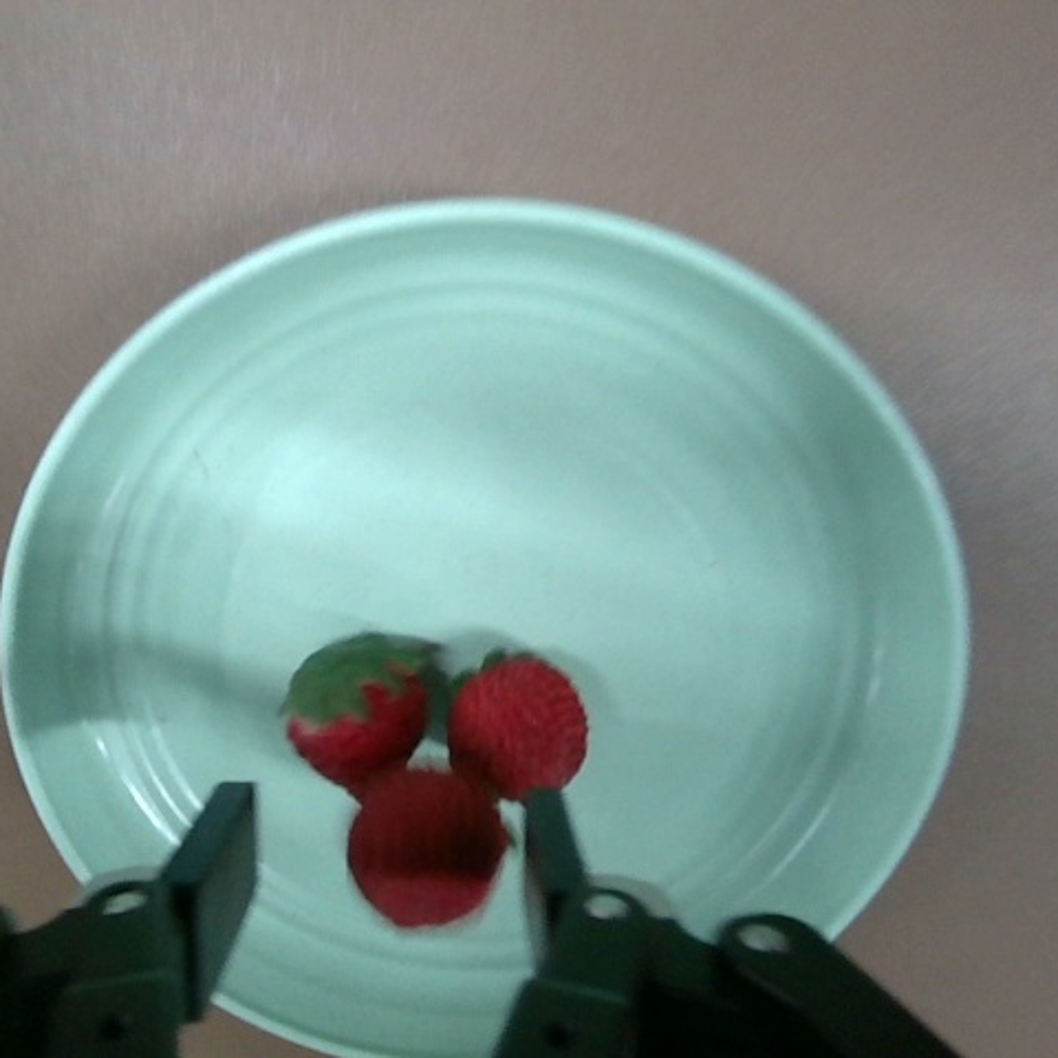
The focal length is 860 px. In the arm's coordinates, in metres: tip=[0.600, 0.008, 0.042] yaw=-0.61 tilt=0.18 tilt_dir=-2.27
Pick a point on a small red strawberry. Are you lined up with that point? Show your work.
Small red strawberry: at (426, 843)
Where the gripper would land: (387, 861)
Gap right in the picture ≈ 0.008 m
Gap up in the picture ≈ 0.004 m
Picture right, in the arm's axes = (cos(yaw), sin(yaw)) = (cos(-0.61), sin(-0.61)) = (0.820, -0.573)
Picture up, in the arm's axes = (-sin(yaw), cos(yaw)) = (0.573, 0.820)
Move = gap right · picture right + gap up · picture up = 0.008 · (0.820, -0.573) + 0.004 · (0.573, 0.820) = (0.009, -0.001) m
Goal = tip + move = (0.600, 0.008) + (0.009, -0.001) = (0.609, 0.007) m
Length of the move = √(0.009² + (-0.001)²) = 0.009 m
Lined up (within 0.02 m)? 0.009 < 0.02, so yes
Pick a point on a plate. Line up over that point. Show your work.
Plate: at (474, 424)
Where the gripper would land: (387, 861)
Gap right in the picture ≈ 0.019 m
Gap up in the picture ≈ 0.079 m
Picture right, in the arm's axes = (cos(yaw), sin(yaw)) = (cos(-0.61), sin(-0.61)) = (0.820, -0.573)
Picture up, in the arm's axes = (-sin(yaw), cos(yaw)) = (0.573, 0.820)
Move = gap right · picture right + gap up · picture up = 0.019 · (0.820, -0.573) + 0.079 · (0.573, 0.820) = (0.061, 0.054) m
Goal = tip + move = (0.600, 0.008) + (0.061, 0.054) = (0.661, 0.062) m
Length of the move = √(0.061² + 0.054²) = 0.081 m
Lined up before the move (within 0.02 m)? 0.081 ≥ 0.02, so no
